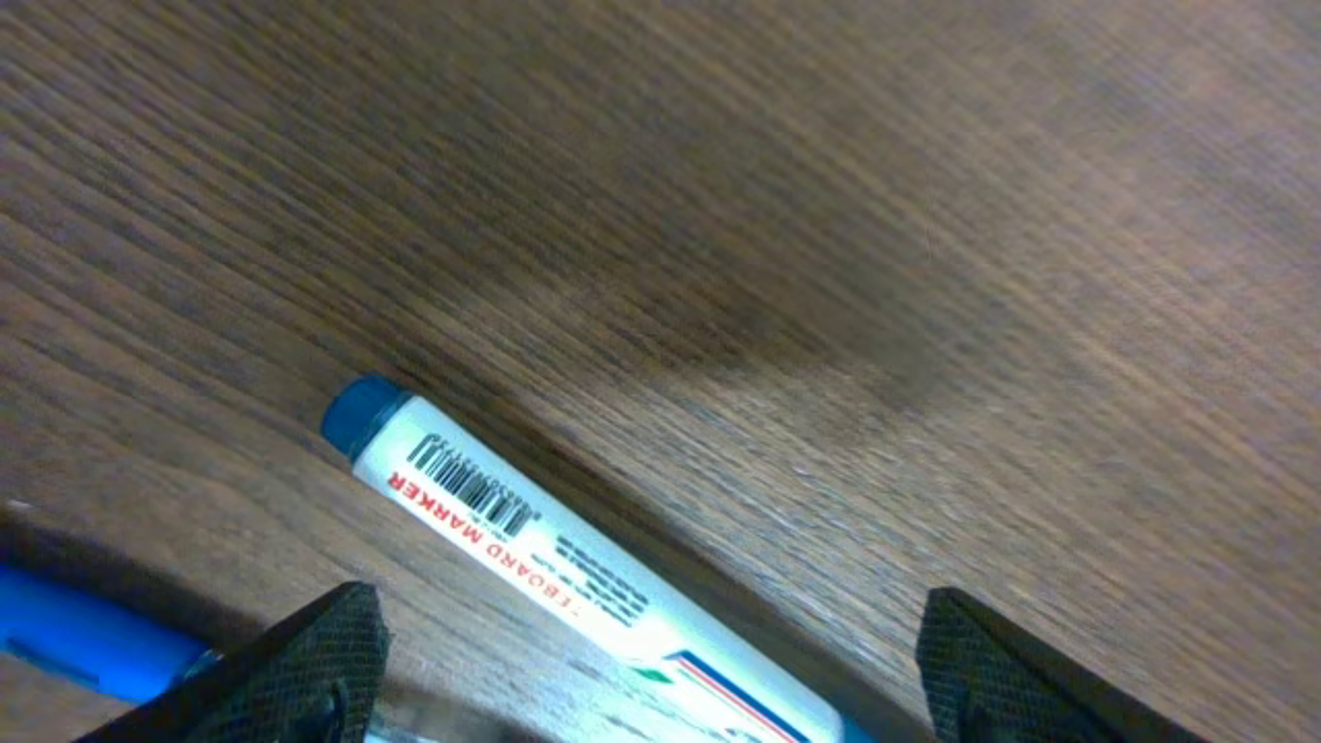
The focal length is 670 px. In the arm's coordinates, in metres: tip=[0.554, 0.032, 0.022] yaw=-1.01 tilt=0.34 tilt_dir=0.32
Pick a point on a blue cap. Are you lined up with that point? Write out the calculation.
Blue cap: at (368, 401)
Going straight down, the gripper lands at: (646, 574)
Gap right in the picture ≈ -0.044 m
Gap up in the picture ≈ 0.028 m
Picture right, in the arm's axes = (cos(yaw), sin(yaw)) = (cos(-1.01), sin(-1.01)) = (0.532, -0.847)
Picture up, in the arm's axes = (-sin(yaw), cos(yaw)) = (0.847, 0.532)
Move = gap right × picture right + gap up × picture up = -0.044 × (0.532, -0.847) + 0.028 × (0.847, 0.532) = (0.000, 0.052) m
Goal = tip + move = (0.554, 0.032) + (0.000, 0.052) = (0.554, 0.084) m
Distance to move = √(0.000² + 0.052²) = 0.052 m
Lined up (within 0.02 m)? 0.052 ≥ 0.02, so no
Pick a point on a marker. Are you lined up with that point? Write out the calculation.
Marker: at (420, 457)
Going straight down, the gripper lands at: (646, 574)
Gap right in the picture ≈ -0.036 m
Gap up in the picture ≈ 0.020 m
Picture right, in the arm's axes = (cos(yaw), sin(yaw)) = (cos(-1.01), sin(-1.01)) = (0.532, -0.847)
Picture up, in the arm's axes = (-sin(yaw), cos(yaw)) = (0.847, 0.532)
Move = gap right × picture right + gap up × picture up = -0.036 × (0.532, -0.847) + 0.020 × (0.847, 0.532) = (-0.002, 0.041) m
Goal = tip + move = (0.554, 0.032) + (-0.002, 0.041) = (0.552, 0.073) m
Distance to move = √((-0.002)² + 0.041²) = 0.041 m
Lined up (within 0.02 m)? 0.041 ≥ 0.02, so no
